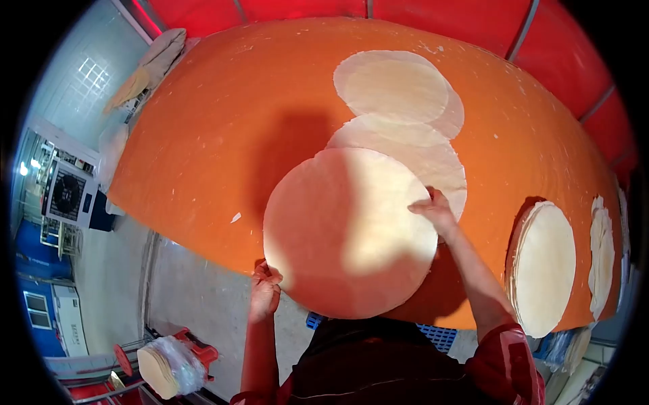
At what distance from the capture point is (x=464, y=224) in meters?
0.428

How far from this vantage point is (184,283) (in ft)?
4.837

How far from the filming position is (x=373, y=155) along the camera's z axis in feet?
1.530

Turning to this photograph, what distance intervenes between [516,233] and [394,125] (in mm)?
456

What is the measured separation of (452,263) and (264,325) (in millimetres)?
416

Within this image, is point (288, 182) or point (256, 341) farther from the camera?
point (288, 182)

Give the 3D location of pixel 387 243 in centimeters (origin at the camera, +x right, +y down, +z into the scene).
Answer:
(12.5, 5.3, 42.2)

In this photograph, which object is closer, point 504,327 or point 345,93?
point 504,327

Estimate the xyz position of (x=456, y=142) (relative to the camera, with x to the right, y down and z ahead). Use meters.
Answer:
(0.359, -0.211, 0.470)

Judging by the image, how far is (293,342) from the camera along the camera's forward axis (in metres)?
1.267

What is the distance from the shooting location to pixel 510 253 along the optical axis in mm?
380

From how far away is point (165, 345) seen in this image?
101.4 cm

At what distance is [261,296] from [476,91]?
92.6 cm

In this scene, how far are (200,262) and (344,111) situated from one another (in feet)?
5.210

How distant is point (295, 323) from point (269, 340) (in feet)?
3.414

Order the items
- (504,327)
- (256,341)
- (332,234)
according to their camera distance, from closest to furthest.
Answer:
1. (504,327)
2. (256,341)
3. (332,234)

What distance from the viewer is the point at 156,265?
157.0cm

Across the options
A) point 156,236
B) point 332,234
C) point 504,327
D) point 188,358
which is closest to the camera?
point 504,327

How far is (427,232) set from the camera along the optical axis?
0.417 meters

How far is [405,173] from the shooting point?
1.457ft

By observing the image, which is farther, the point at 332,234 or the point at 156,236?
the point at 156,236

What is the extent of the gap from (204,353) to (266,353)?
1.610 m

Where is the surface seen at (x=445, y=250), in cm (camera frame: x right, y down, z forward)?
(26.8, 7.5, 41.6)
